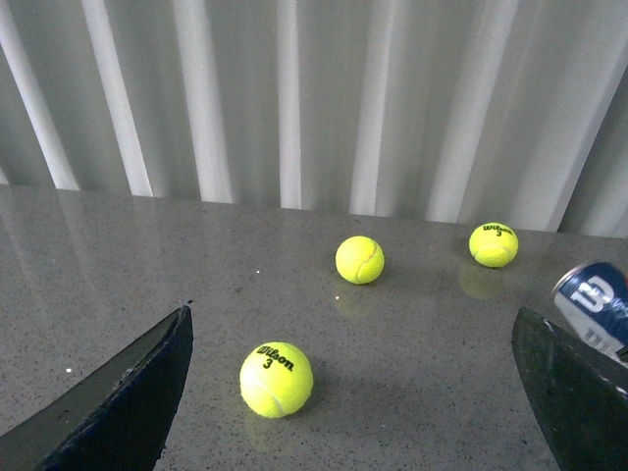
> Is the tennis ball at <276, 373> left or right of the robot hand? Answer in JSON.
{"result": "left"}
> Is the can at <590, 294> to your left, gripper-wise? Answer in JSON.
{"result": false}
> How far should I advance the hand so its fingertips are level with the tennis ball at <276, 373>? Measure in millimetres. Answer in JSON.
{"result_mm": 166}
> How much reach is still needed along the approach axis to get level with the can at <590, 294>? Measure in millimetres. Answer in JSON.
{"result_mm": 185}
